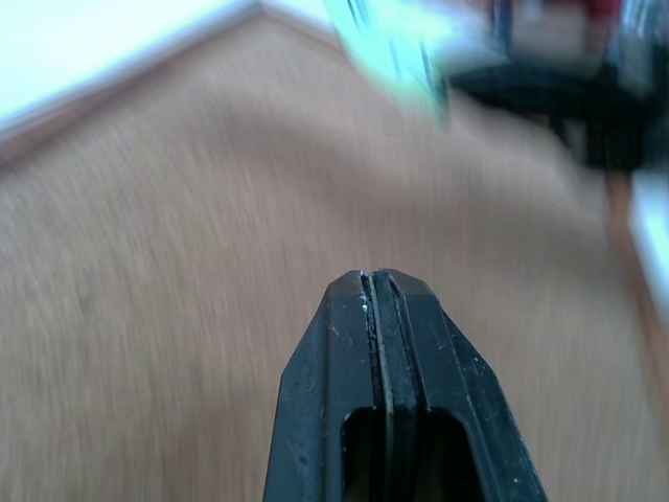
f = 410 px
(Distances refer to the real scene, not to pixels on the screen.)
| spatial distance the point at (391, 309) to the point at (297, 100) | 9 in |
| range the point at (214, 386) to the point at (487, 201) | 8 in |
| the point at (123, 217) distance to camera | 6 in |
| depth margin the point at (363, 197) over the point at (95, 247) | 3 in |
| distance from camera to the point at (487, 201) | 10 in |
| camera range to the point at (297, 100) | 11 in |
